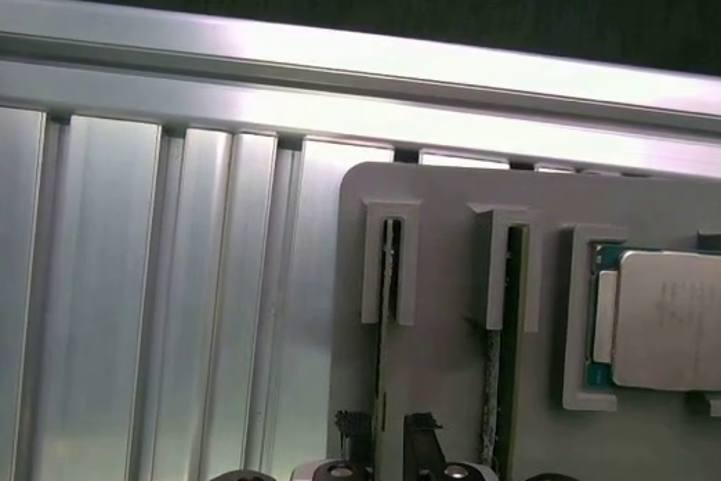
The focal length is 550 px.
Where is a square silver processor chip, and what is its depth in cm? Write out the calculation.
Pixel: (676, 297)
Edge pixels: (671, 390), (680, 253)
Size in pixels = sqrt((680 - 671)^2 + (390 - 253)^2) = 137 px
Physical size ≈ 4.3 cm
Depth = focal length * physical size / size in pixels = 550 * 4.3 / 137 = 17.3 cm
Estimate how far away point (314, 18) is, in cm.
100.8
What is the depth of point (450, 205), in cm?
17.9
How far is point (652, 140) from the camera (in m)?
0.188
